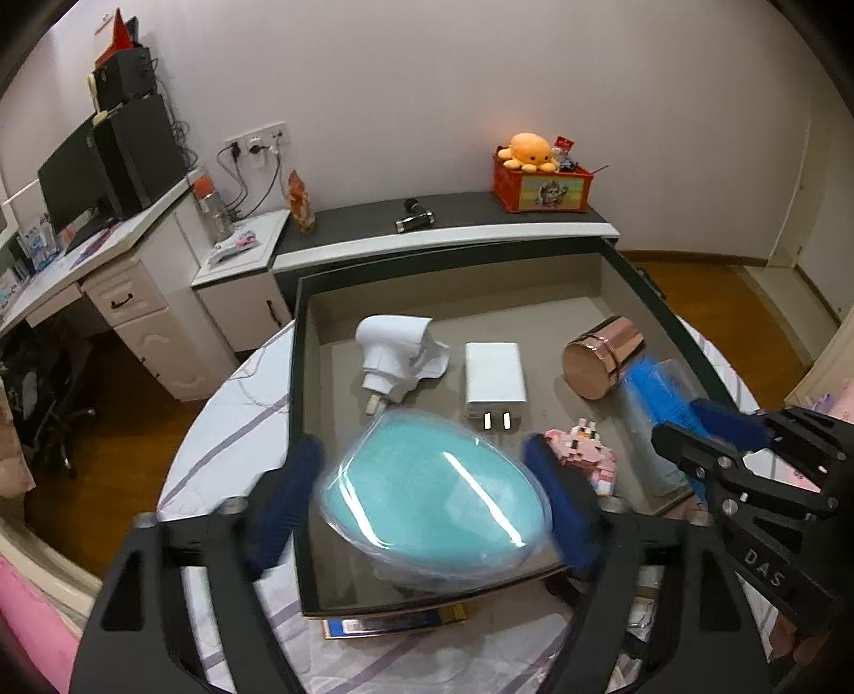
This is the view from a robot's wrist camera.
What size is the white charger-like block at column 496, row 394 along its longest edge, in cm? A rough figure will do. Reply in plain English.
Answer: Looks like 6 centimetres.
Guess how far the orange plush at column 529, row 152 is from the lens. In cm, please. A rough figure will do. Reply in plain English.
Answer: About 89 centimetres.
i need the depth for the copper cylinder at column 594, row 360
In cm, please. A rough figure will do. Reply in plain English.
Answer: Depth: 20 centimetres.
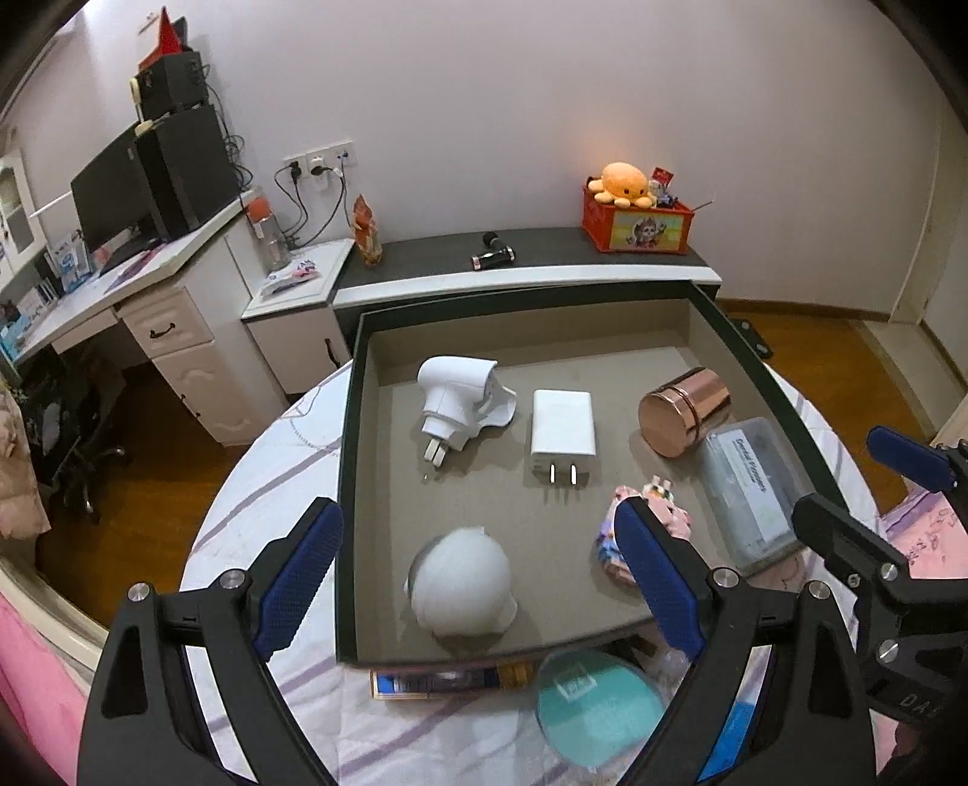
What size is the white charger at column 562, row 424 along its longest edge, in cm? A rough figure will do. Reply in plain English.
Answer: Looks like 6 centimetres.
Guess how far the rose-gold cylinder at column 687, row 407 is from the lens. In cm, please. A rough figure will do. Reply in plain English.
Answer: About 20 centimetres.
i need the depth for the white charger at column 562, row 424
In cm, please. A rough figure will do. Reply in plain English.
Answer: Depth: 22 centimetres.
